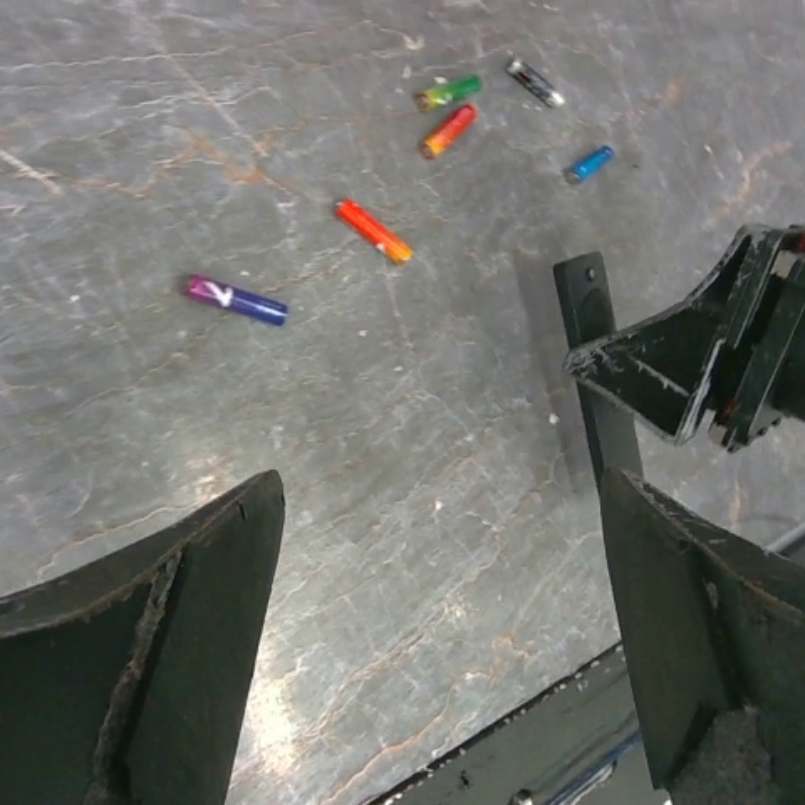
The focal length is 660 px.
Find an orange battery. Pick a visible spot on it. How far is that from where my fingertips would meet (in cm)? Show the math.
Where the fingertips would meet: at (439, 490), depth ~ 14.9 cm
Orange battery: at (347, 208), depth ~ 31.5 cm
Forward = object depth - fingertip depth = 31.5 - 14.9 = 16.6 cm
Right of the fingertips ~ -4.6 cm
Down from the fingertips ~ -11.3 cm
Straight-line distance = sqrt(forward**2 + right**2 + down**2) = sqrt(16.6**2 + (-4.6)**2 + (-11.3)**2) = 20.6 cm
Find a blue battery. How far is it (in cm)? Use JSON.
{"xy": [582, 168], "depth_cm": 41.9}
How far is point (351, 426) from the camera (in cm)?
31.7
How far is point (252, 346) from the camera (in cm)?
29.0
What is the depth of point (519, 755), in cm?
36.1
